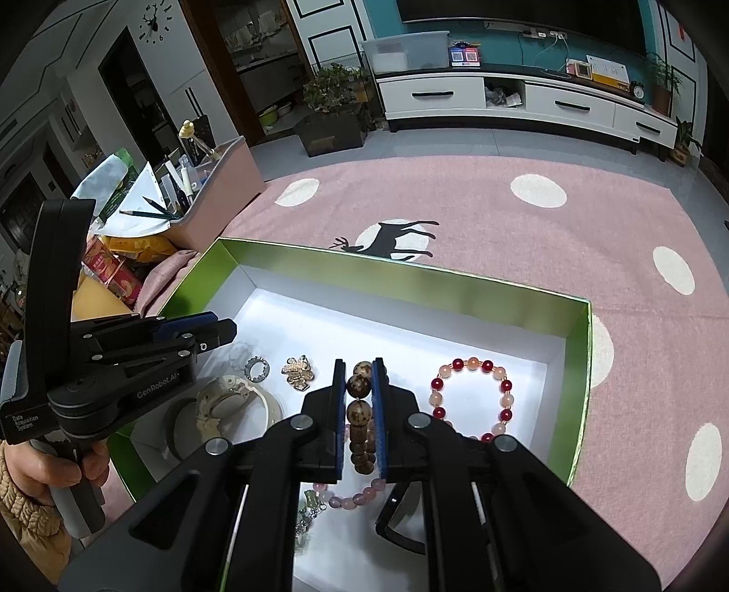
What depth would a depth sensor at the camera report for the point at (331,156)? [mm] No need to be exact.
=> That's 1506 millimetres.
What depth would a depth sensor at the camera report for the point at (242,188)? [mm] No need to be exact.
=> That's 391 millimetres.
What depth would a depth sensor at the camera report for the point at (237,361)? [mm] No need to be exact.
=> That's 225 millimetres.
What depth would a depth sensor at the camera report for the point at (346,186)? [mm] No need to be exact.
=> That's 357 millimetres.
